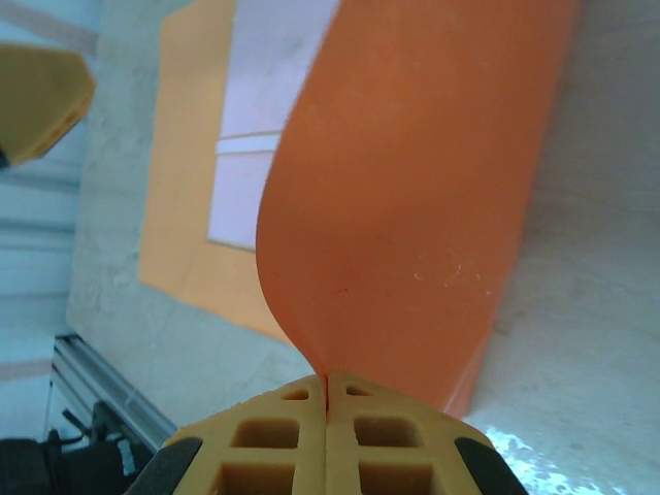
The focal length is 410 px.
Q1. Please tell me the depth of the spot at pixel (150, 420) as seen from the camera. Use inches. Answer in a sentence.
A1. The range from the camera to the spot at pixel (150, 420) is 16.8 inches.

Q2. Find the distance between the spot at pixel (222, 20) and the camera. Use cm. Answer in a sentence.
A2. Along the camera's viewing axis, the spot at pixel (222, 20) is 37.3 centimeters out.

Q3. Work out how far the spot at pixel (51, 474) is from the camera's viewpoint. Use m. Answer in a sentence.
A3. The depth of the spot at pixel (51, 474) is 0.381 meters.

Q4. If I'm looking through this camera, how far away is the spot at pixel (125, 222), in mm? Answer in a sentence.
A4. The spot at pixel (125, 222) has a depth from the camera of 495 millimeters.

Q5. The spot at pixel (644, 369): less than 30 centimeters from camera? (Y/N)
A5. Y

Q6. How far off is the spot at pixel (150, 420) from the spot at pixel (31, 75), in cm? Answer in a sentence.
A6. Taking depth into account, the spot at pixel (31, 75) and the spot at pixel (150, 420) are 36.5 centimeters apart.

